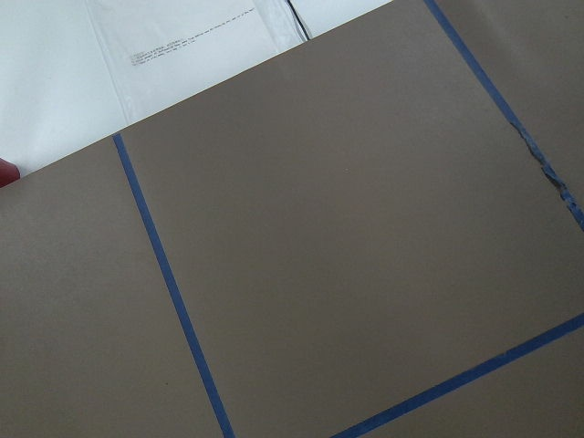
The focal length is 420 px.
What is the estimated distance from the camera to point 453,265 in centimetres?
42.1

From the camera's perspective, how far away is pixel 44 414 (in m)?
0.430

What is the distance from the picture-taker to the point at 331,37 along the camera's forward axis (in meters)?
0.502

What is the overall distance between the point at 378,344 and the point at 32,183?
431mm

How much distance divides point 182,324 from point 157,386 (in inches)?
2.53

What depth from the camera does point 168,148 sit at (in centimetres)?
48.9

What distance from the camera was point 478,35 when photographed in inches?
18.92

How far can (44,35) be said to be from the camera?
66.0cm

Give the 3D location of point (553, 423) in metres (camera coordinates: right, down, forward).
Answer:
(0.234, 0.181, 0.377)

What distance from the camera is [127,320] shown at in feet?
1.458

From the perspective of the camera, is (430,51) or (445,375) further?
(430,51)

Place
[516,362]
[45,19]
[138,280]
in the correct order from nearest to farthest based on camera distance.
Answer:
[516,362]
[138,280]
[45,19]

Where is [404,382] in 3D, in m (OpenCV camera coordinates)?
(0.106, 0.152, 0.400)

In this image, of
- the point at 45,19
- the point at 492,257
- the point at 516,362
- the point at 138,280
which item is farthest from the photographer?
the point at 45,19

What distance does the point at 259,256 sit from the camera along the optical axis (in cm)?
44.6

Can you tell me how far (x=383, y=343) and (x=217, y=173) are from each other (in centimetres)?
25.1

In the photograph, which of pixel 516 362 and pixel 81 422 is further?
pixel 81 422

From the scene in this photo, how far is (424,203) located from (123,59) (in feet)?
1.594

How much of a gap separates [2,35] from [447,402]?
2.659ft

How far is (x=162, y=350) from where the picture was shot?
43.3 centimetres

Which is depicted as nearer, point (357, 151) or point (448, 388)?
point (448, 388)

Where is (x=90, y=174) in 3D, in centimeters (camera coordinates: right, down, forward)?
(-23.4, -5.4, 49.2)

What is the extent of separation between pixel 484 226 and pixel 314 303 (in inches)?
7.38
